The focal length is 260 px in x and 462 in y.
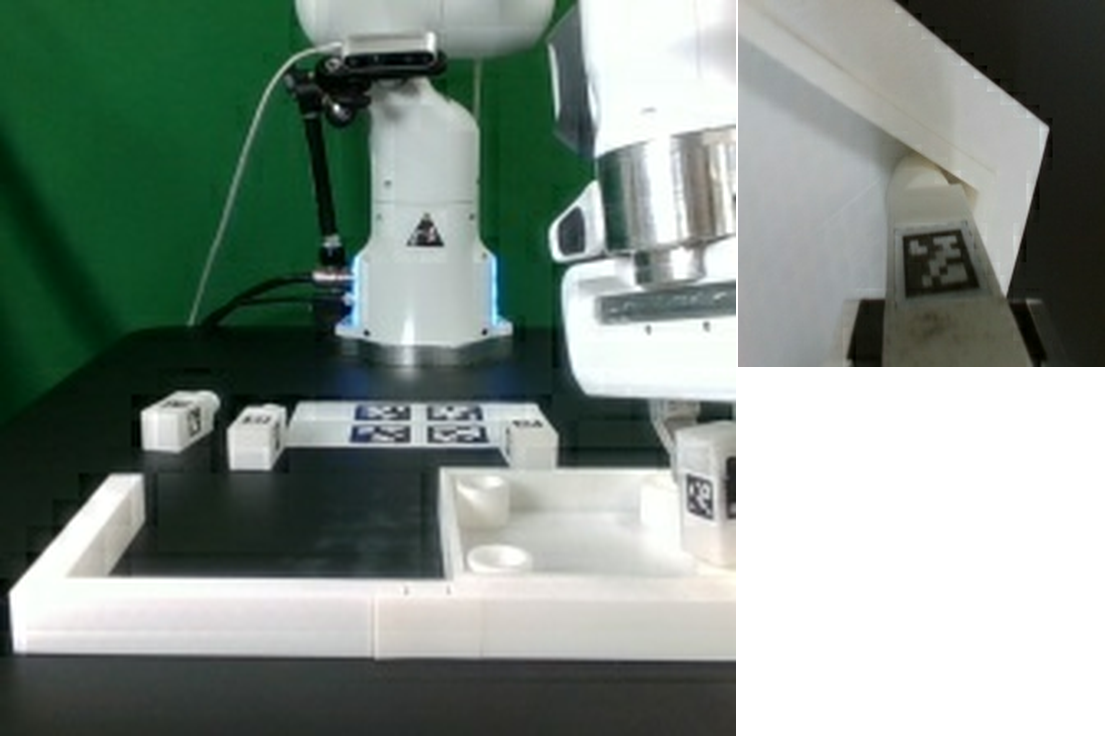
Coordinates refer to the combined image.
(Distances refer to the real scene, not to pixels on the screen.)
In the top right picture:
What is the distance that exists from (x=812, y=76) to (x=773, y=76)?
0.033 metres

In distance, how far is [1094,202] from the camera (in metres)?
0.167

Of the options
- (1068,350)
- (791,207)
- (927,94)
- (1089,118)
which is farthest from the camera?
(1068,350)

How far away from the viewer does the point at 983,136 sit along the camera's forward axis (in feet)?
0.376

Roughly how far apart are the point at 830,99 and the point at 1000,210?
8.6 centimetres

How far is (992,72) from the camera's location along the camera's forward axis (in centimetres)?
14.0

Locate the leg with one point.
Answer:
(938, 246)

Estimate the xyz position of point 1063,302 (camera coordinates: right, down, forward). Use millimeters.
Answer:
(94, 46, 175)

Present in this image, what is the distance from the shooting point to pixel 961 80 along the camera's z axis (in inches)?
4.27

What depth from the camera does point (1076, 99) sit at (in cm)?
15.3

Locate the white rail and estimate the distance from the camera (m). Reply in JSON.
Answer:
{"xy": [919, 107], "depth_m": 0.107}

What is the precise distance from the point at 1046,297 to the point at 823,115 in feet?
0.493

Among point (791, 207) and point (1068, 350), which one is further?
point (1068, 350)

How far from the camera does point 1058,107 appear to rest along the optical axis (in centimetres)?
15.1

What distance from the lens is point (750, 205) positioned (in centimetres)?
12.3

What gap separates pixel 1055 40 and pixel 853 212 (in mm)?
122

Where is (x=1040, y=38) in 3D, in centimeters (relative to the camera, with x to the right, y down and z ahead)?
(6.3, -4.4, 14.2)

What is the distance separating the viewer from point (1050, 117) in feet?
0.495

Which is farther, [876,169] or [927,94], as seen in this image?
[876,169]
